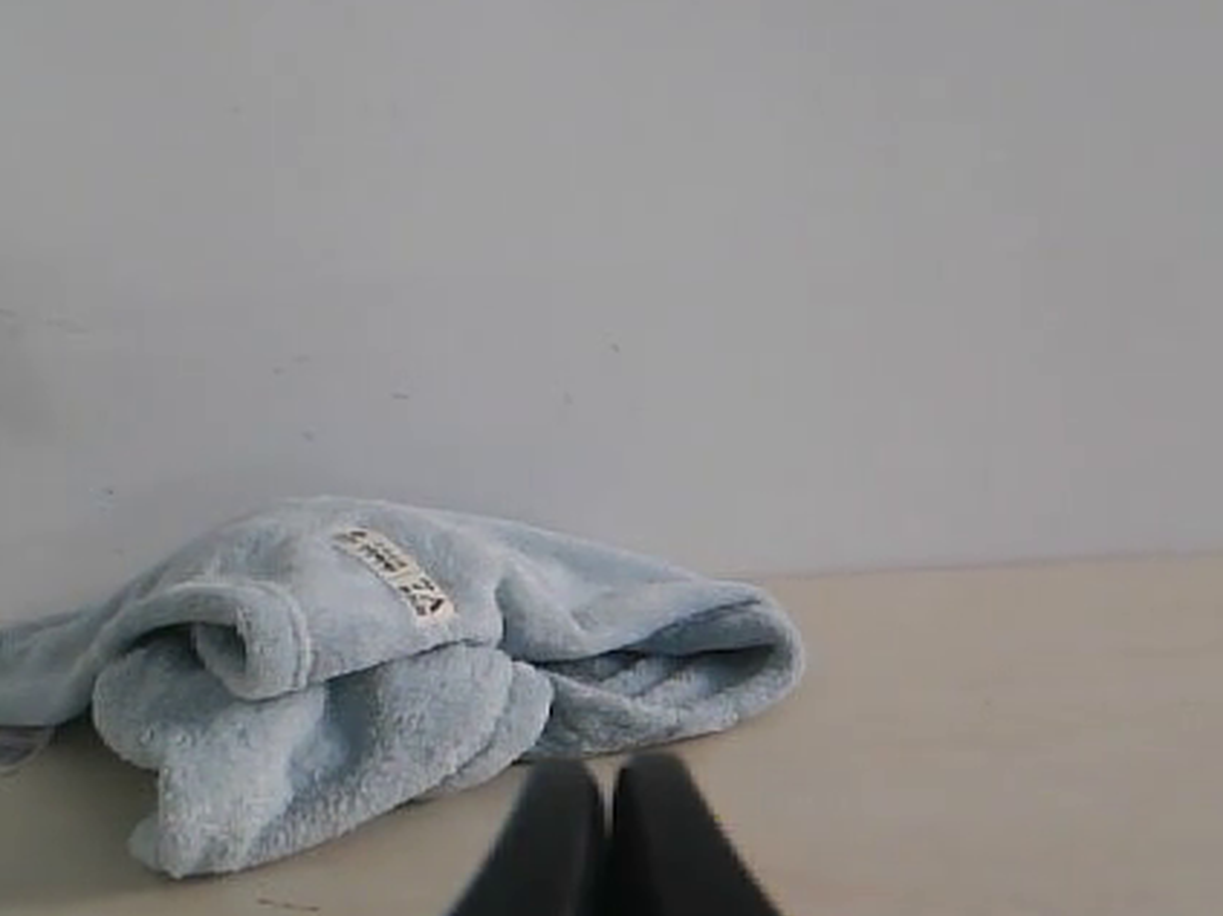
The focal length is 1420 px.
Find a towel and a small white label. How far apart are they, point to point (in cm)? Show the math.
Towel: pixel (342, 660), depth ≈ 47.8 cm
Small white label: pixel (374, 550), depth ≈ 52.1 cm
Gap across the image ≈ 3.5 cm
Depth gap = 52.1 - 47.8 = 4.3 cm
Total distance = √(gap across the image² + depth gap²) = √(3.5² + 4.3²) = 5.5 cm
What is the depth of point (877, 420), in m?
0.672
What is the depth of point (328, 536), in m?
0.516
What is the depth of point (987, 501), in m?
0.689
